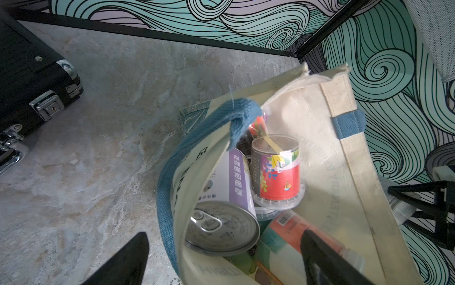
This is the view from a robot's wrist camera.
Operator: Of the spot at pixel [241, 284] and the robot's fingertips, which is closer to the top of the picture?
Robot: the robot's fingertips
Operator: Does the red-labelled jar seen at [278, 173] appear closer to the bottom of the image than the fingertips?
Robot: no
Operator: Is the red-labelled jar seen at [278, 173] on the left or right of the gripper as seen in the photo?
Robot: right
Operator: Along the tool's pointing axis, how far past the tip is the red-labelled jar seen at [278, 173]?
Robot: 0.085 m
